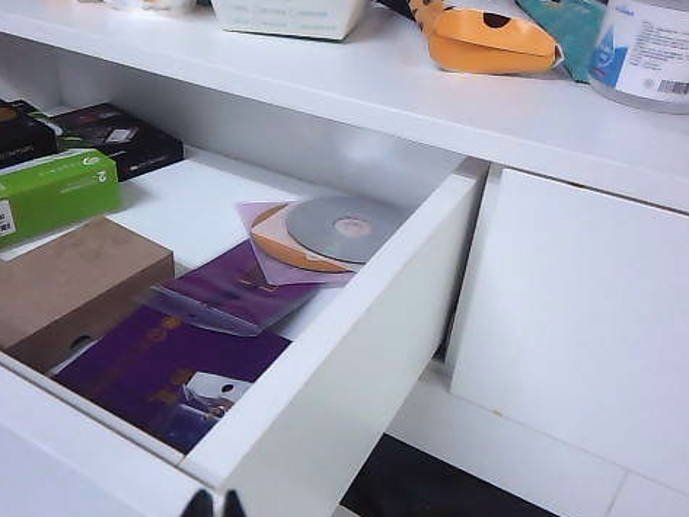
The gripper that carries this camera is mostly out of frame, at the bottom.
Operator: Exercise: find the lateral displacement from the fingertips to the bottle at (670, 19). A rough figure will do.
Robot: 9 inches right.
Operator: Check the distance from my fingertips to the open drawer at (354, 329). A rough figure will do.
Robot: 9 inches.
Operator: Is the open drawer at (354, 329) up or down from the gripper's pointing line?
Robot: Down.
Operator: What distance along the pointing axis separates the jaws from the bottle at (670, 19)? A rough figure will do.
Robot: 14 inches.
